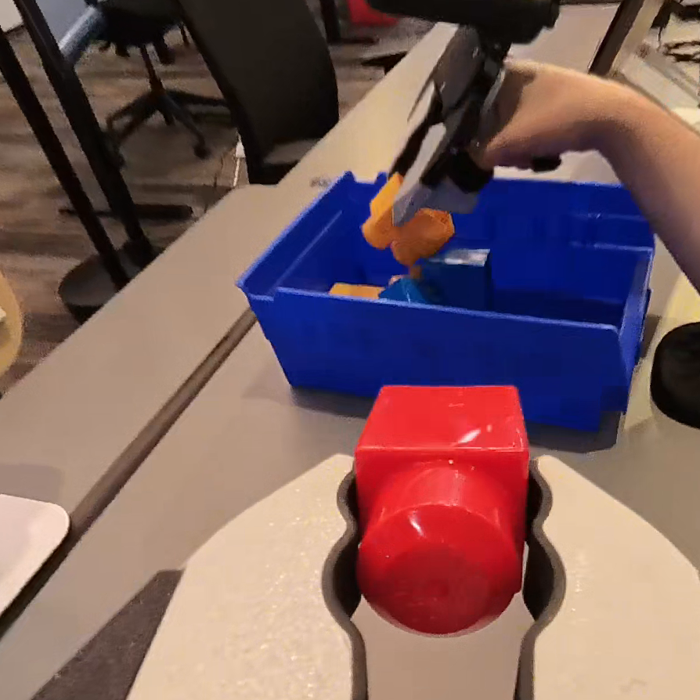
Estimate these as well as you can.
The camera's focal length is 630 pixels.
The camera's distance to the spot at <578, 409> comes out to 45 centimeters.
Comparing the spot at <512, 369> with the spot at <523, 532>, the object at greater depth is the spot at <512, 369>.
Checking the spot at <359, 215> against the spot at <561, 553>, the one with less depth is the spot at <561, 553>.
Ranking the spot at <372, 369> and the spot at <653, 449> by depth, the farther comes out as the spot at <372, 369>.
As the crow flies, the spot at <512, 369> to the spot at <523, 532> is 36 centimeters.
